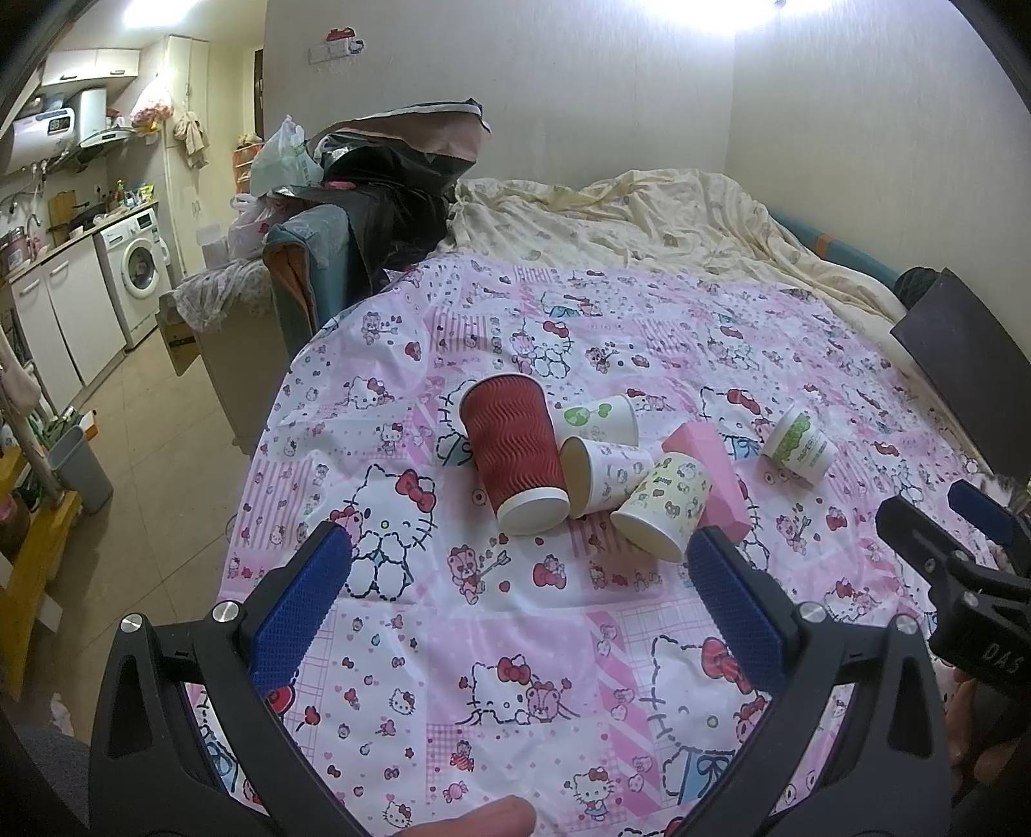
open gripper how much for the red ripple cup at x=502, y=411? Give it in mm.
69

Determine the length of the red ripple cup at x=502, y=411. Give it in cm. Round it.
14

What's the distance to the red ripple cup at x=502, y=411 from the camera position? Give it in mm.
342

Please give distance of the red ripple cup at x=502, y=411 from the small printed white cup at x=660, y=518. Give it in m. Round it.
0.16

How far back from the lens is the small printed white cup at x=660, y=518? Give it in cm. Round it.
27

